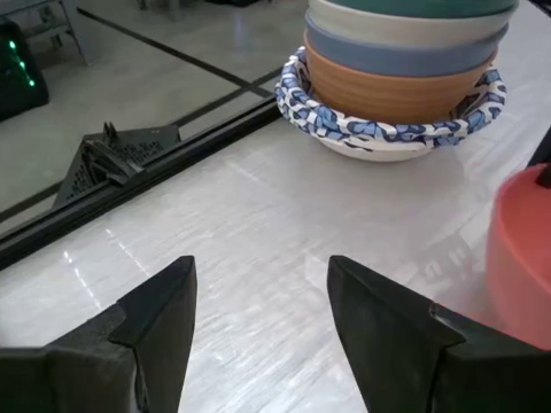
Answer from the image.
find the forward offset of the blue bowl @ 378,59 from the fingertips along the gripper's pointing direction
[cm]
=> about 17.0 cm
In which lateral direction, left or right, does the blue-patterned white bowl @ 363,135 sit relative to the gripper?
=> right
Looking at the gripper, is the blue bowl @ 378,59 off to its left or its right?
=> right
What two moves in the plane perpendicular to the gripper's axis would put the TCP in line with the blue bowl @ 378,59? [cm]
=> 9.0 cm right; 6.4 cm up
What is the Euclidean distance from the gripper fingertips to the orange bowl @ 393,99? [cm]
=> about 20.5 cm
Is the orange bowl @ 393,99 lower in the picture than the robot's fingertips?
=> no
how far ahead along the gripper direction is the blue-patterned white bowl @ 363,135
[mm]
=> about 171 mm
